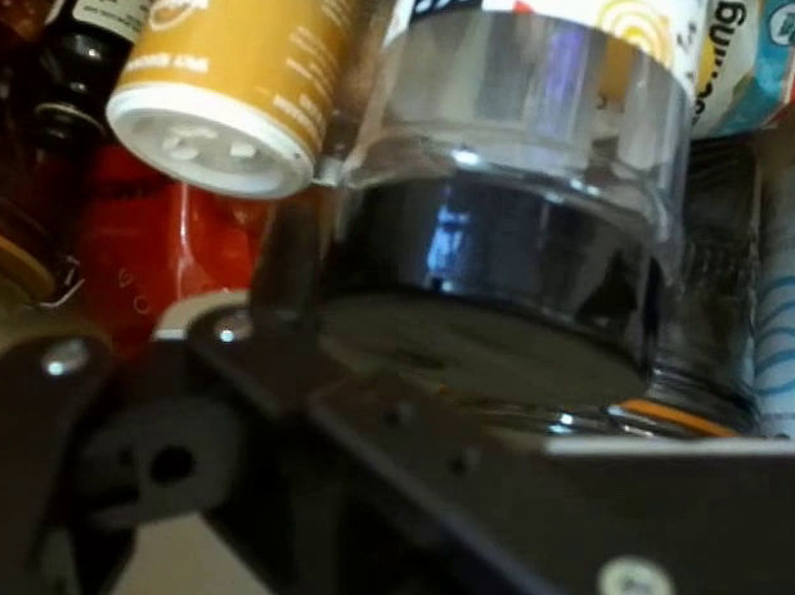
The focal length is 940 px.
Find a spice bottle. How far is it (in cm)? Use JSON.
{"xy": [516, 163], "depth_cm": 15.7}
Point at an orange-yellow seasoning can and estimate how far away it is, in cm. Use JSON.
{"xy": [219, 106], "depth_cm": 20.2}
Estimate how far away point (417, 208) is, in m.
0.158
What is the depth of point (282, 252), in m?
0.137
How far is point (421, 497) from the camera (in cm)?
8.1
